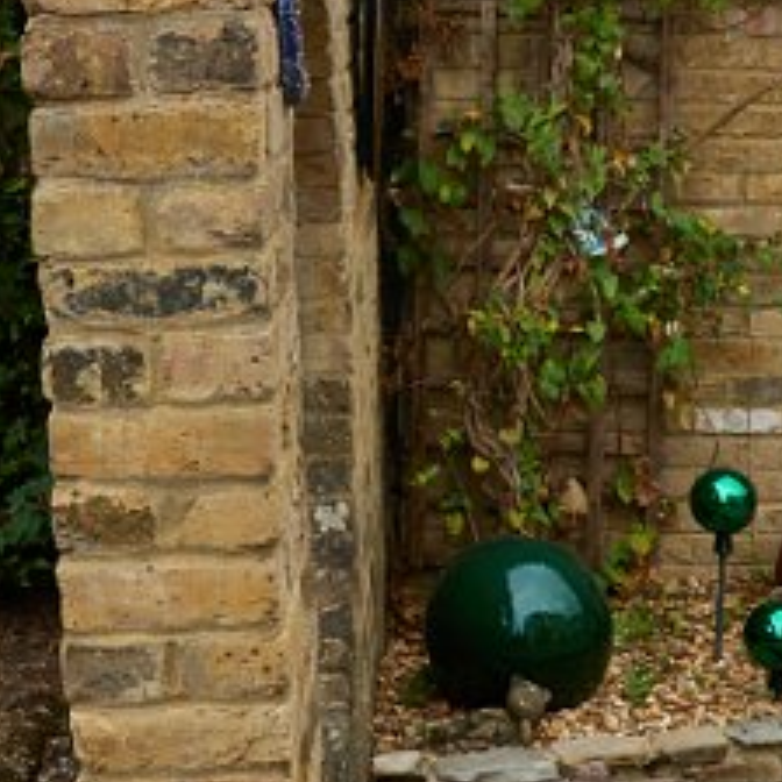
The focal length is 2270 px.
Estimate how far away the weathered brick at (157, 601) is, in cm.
224.7
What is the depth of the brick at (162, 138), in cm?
215.8
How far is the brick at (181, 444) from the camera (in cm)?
222.7
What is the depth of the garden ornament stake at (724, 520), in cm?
456.0
